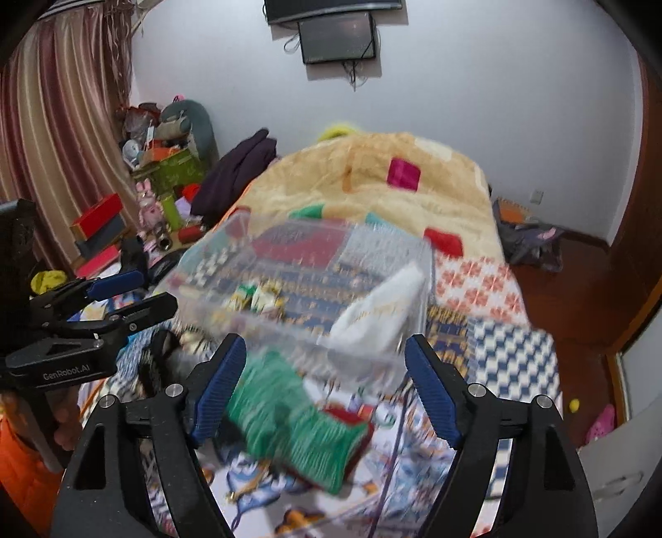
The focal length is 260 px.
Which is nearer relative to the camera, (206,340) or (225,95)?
(206,340)

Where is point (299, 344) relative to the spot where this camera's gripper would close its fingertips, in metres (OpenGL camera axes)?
(-0.020, -0.018, -0.066)

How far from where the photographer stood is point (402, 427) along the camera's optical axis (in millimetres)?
190

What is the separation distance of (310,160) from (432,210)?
1.252 feet

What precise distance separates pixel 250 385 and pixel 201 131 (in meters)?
1.807

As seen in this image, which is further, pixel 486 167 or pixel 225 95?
pixel 225 95

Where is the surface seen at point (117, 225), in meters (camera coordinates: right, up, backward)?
(-1.003, 0.238, -0.927)

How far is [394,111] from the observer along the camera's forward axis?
3.853 feet

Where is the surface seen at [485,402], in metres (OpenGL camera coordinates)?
(0.053, -0.042, -0.063)

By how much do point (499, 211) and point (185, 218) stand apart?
1565 millimetres

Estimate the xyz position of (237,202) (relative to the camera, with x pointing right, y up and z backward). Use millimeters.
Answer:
(-262, 218, -728)

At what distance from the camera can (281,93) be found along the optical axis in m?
1.255

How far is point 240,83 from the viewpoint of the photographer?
1.239 metres

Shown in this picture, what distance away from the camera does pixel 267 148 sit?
2.910 feet

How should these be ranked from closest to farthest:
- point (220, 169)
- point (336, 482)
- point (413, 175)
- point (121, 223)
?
1. point (336, 482)
2. point (413, 175)
3. point (220, 169)
4. point (121, 223)

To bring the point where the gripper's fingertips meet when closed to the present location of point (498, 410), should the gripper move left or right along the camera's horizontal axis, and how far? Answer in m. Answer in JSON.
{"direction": "right", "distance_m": 0.055}

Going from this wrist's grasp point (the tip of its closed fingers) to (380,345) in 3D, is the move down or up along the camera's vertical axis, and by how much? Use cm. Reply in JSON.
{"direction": "down", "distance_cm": 2.4}

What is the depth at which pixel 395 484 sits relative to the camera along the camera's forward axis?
0.494ft

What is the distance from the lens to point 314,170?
690 mm

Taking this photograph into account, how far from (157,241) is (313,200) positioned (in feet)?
2.296

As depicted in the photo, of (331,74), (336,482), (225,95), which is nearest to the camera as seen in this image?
(336,482)

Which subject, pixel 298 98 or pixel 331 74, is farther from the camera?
pixel 298 98

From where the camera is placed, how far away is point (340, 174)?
65.5 cm

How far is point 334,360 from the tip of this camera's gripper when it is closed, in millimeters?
76

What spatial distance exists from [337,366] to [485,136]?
1521 mm

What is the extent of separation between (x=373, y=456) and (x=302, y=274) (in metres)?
0.251

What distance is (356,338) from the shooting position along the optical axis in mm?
211
